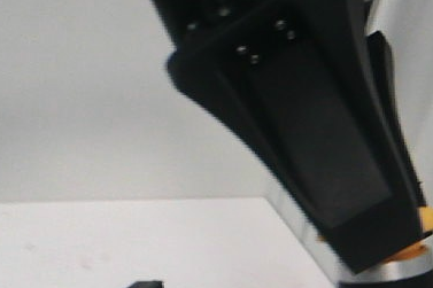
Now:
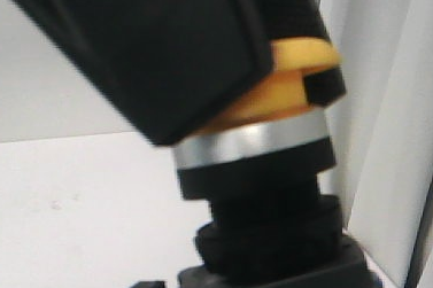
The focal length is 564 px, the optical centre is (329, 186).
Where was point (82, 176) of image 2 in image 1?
[111, 238]
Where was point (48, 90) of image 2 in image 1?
[89, 156]
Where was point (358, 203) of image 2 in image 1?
hidden
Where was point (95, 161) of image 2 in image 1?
[123, 224]
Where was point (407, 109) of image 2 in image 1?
hidden
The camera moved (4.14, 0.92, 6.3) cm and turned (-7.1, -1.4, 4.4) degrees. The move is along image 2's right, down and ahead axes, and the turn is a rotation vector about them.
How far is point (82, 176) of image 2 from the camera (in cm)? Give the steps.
In image 1: (111, 238)
Lens distortion: small
With the camera's turn undone = (111, 238) rotated by (7.1, 1.4, -4.4) degrees = (130, 184)
Shift in x = 130 - 82 = 48 px
Pixels from centre = 130 - 329 = -199 px
Depth = (focal length · move right - pixels from centre · move ahead) / shift = (564 · 4.14 - (-199) · 6.3) / 48 = (2334.96 - (-1253.7)) / 48 = 3588.66 / 48 = 74.8 cm
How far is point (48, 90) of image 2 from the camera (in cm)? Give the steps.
In image 1: (89, 156)
Lens distortion: small
With the camera's turn undone = (89, 156) rotated by (7.1, 1.4, -4.4) degrees = (98, 104)
Shift in x = 98 - 48 = 50 px
Pixels from centre = 98 - 329 = -231 px
Depth = (focal length · move right - pixels from centre · move ahead) / shift = (564 · 4.14 - (-231) · 6.3) / 50 = (2334.96 - (-1455.3)) / 50 = 3790.26 / 50 = 75.8 cm
